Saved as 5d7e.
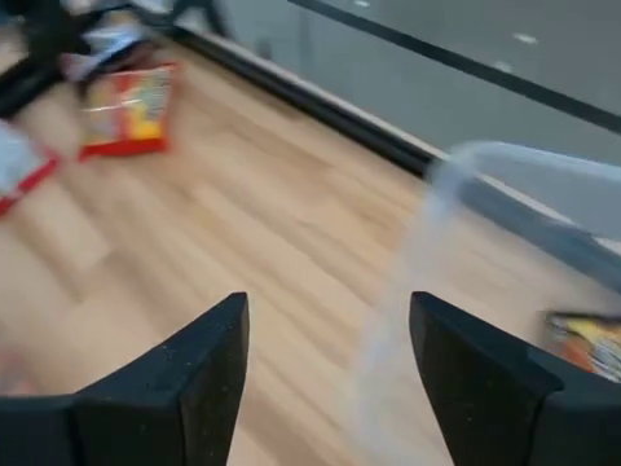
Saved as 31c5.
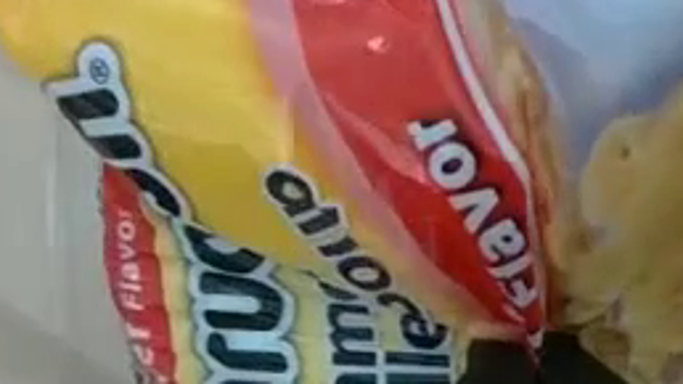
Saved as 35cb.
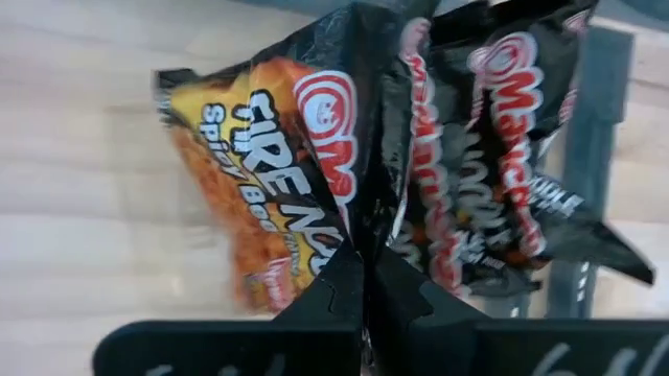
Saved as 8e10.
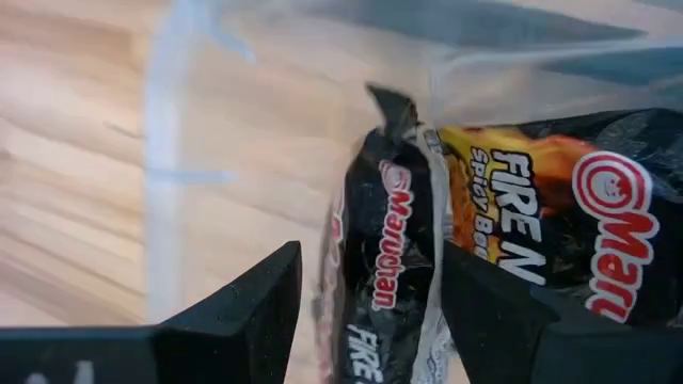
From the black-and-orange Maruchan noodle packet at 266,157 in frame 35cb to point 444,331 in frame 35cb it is 8.0 centimeters.
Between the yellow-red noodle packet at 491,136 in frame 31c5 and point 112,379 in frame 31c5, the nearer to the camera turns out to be the yellow-red noodle packet at 491,136 in frame 31c5.
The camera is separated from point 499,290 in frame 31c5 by 9.8 centimeters.
